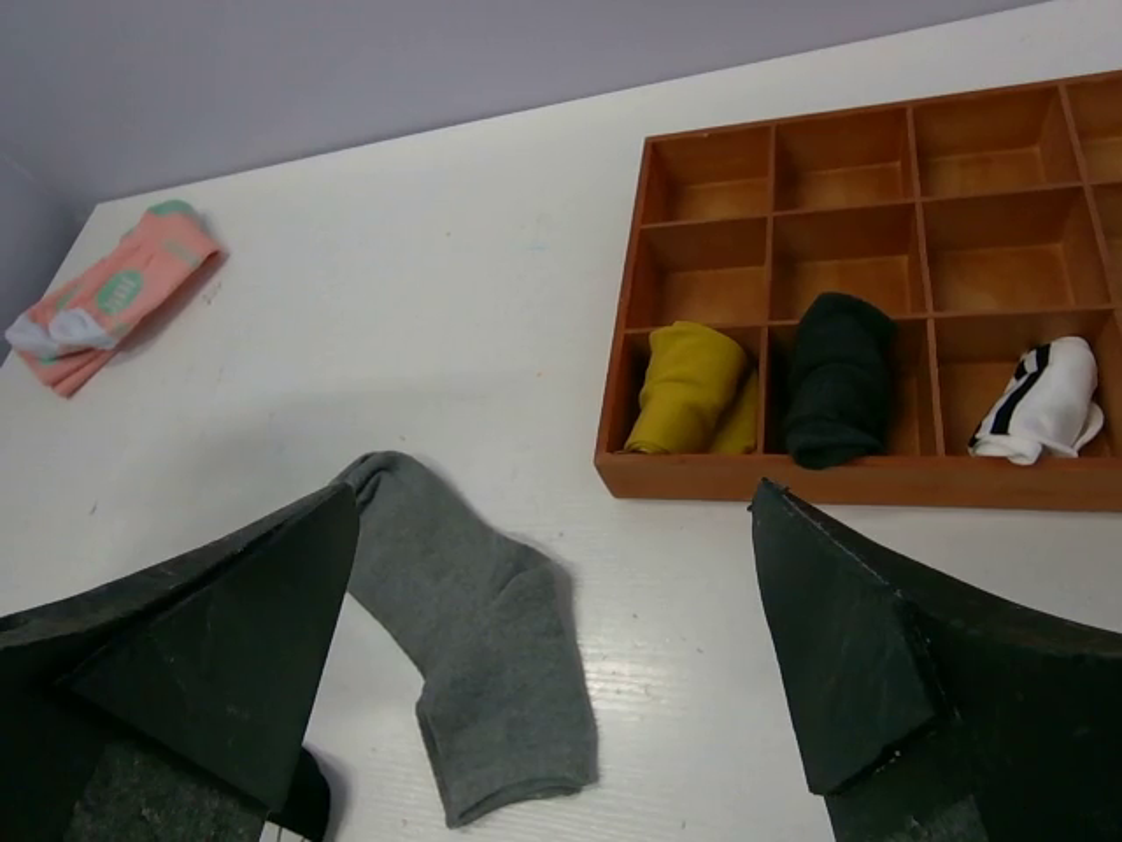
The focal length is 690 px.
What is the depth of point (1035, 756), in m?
0.058
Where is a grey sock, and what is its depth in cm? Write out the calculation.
Location: (461, 595)
Edges: (399, 453), (544, 797)
Apparent size = √((544 − 399)² + (797 − 453)²) = 373 px
Physical size ≈ 22.4 cm
Distance from the camera = focal length × physical size / apparent size = 690 × 22.4 / 373 = 41.4 cm
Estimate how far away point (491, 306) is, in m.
0.525
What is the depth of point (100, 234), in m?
0.765
